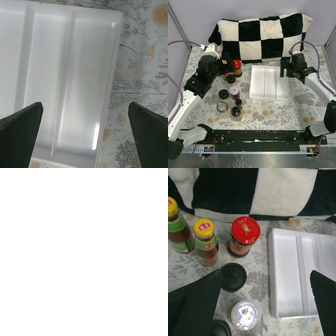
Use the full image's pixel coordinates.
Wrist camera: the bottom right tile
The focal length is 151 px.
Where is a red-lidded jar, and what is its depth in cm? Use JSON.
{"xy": [244, 236], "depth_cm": 32.9}
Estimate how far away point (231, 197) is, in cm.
36.5
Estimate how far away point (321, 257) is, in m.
0.549
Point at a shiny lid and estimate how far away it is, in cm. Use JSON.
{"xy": [244, 314], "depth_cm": 31.7}
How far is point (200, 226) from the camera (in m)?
0.249
